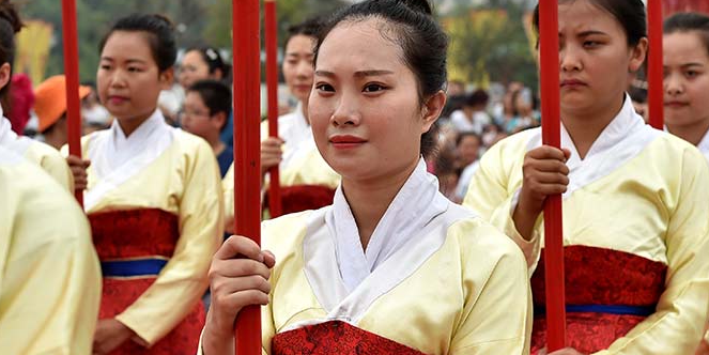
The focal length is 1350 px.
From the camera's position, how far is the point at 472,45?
84.6 ft

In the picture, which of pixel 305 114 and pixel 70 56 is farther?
pixel 305 114

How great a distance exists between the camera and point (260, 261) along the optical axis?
1.74m

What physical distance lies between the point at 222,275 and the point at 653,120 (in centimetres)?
148

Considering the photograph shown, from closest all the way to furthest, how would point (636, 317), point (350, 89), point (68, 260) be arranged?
point (68, 260), point (350, 89), point (636, 317)

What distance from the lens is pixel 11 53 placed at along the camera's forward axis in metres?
3.22

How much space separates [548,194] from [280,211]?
2034 mm

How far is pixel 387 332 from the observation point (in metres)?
1.98

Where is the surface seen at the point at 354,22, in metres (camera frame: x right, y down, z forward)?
(0.00, -0.24, 2.11)

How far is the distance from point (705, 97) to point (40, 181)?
246 centimetres

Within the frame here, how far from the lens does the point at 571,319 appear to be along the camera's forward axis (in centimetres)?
268

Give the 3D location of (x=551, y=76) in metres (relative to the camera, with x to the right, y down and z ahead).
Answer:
(0.32, -0.16, 2.20)

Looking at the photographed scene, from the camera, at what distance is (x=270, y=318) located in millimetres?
2082

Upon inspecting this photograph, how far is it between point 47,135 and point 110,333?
4.01ft

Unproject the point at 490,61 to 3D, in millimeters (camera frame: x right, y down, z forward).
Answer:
(2661, -2273, 26465)

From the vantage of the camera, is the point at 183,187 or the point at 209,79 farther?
the point at 209,79

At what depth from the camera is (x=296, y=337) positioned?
2.03 meters

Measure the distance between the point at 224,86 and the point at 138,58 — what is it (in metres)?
1.59

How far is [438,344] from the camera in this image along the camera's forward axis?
1996mm

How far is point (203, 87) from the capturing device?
17.4ft

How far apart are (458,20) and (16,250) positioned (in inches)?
1054

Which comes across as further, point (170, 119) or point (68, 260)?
point (170, 119)

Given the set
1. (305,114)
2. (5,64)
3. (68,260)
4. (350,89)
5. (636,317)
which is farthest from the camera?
(305,114)
